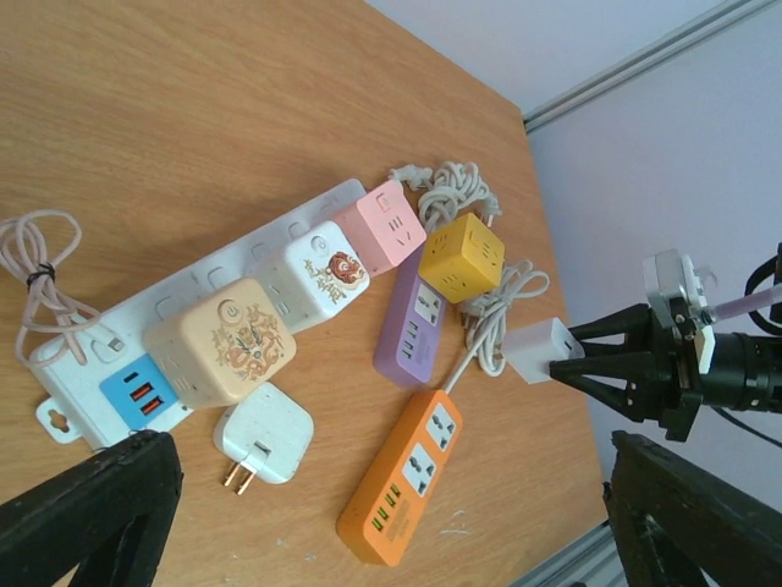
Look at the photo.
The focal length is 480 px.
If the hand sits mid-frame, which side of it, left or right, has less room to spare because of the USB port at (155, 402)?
left
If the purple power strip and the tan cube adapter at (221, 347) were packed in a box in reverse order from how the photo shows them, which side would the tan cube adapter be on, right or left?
right
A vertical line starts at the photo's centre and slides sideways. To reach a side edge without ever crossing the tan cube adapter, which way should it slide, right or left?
right
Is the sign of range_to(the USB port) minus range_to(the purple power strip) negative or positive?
negative
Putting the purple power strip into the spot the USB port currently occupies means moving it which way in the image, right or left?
left
